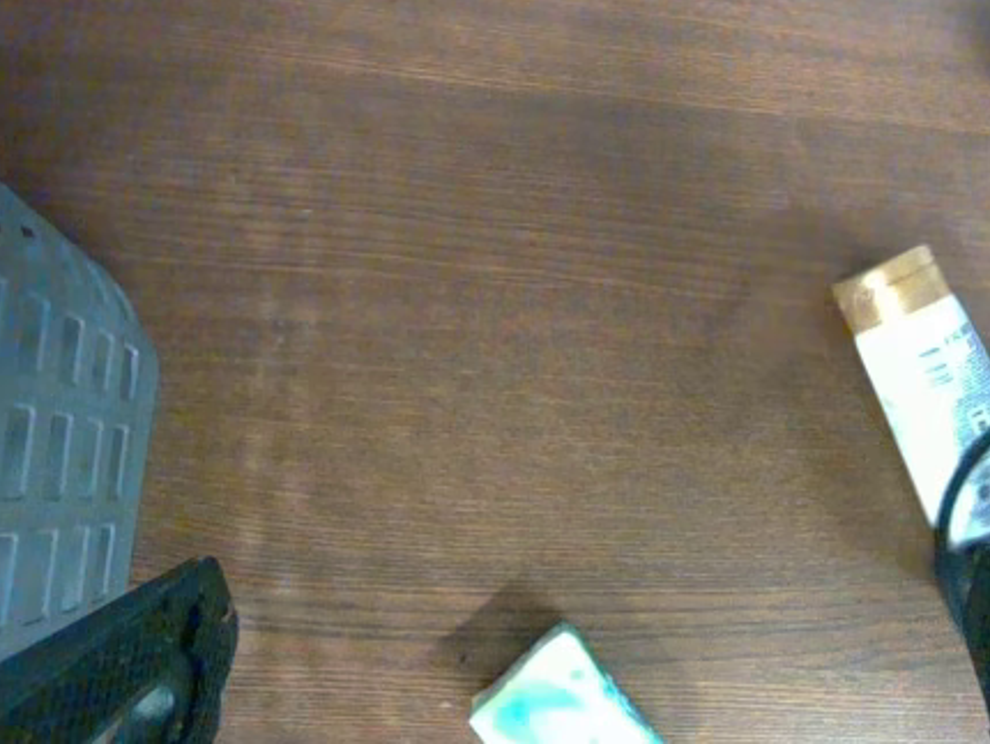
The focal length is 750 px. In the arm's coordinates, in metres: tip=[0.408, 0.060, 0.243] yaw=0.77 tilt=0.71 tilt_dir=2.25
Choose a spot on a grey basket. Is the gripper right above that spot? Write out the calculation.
Grey basket: at (12, 362)
Spot straight below the gripper: (559, 542)
Error right in the picture ≈ -0.162 m
Error up in the picture ≈ 0.051 m
Picture right, in the arm's axes = (cos(yaw), sin(yaw)) = (cos(0.77), sin(0.77)) = (0.718, 0.696)
Picture up, in the arm's axes = (-sin(yaw), cos(yaw)) = (-0.696, 0.718)
Move = error right × picture right + error up × picture up = -0.162 × (0.718, 0.696) + 0.051 × (-0.696, 0.718) = (-0.152, -0.076) m
Goal = tip + move = (0.408, 0.060) + (-0.152, -0.076) = (0.256, -0.016) m
Distance to move = √((-0.152)² + (-0.076)²) = 0.170 m
Lined up (within 0.02 m)? 0.170 ≥ 0.02, so no
